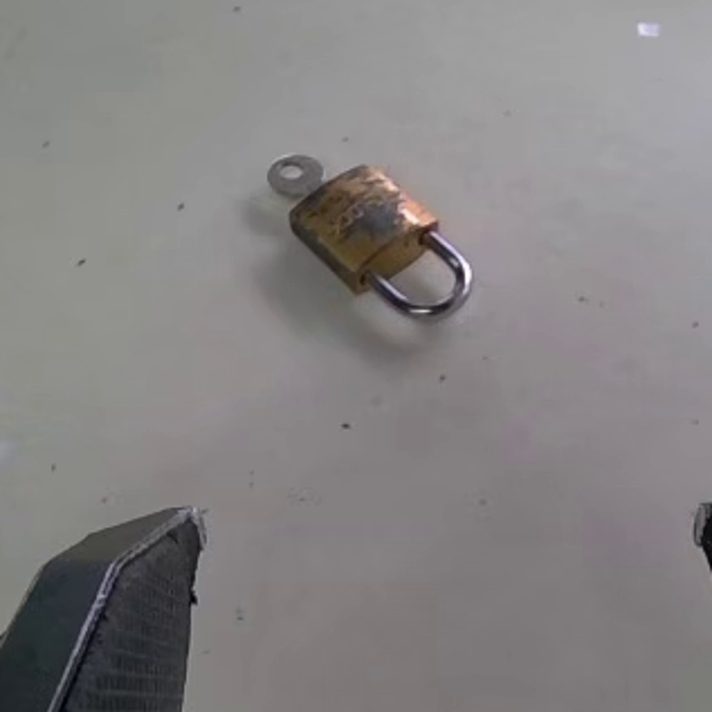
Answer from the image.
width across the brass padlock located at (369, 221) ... 2 cm
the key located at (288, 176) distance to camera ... 19 cm
